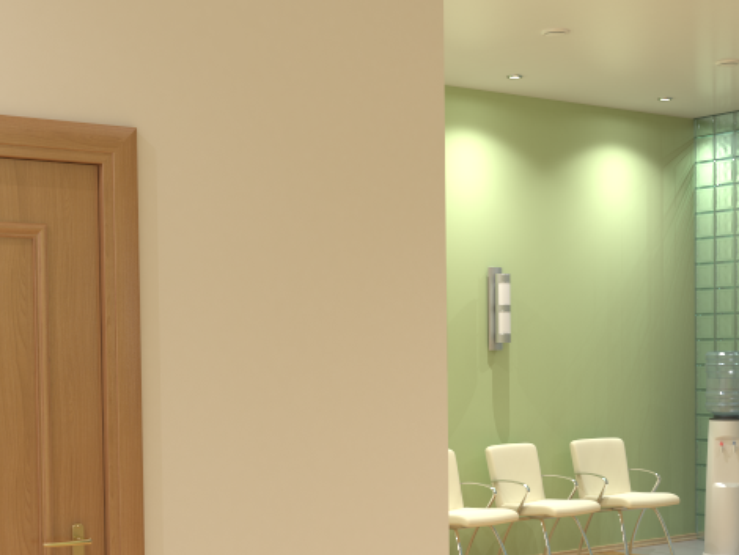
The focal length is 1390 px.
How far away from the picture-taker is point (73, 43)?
346 cm

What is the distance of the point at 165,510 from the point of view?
11.6ft

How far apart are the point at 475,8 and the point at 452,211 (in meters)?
2.32

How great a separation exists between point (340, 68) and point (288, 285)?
0.64 metres

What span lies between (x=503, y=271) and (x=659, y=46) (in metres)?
2.08

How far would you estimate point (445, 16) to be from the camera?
7702 mm

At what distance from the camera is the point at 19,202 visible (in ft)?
11.0

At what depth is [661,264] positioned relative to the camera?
11.0 m

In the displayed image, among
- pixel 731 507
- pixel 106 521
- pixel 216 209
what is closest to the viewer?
pixel 106 521

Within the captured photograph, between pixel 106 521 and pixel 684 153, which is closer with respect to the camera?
pixel 106 521

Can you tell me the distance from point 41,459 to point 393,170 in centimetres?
135

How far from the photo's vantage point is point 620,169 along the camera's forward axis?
1071 centimetres

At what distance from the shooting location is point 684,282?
11121mm

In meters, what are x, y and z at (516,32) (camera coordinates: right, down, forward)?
(0.84, -1.39, 8.11)

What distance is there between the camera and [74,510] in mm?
3401

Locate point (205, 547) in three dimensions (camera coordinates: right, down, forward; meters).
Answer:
(-0.43, 0.71, 3.61)

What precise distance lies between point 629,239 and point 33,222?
7878mm

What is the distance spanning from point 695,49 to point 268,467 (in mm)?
5724

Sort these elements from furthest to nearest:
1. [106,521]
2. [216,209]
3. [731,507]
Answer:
1. [731,507]
2. [216,209]
3. [106,521]

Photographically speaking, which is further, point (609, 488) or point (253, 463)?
point (609, 488)

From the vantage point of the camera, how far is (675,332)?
11.0 meters

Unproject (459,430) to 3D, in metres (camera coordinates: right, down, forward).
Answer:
(0.63, 1.06, 9.61)
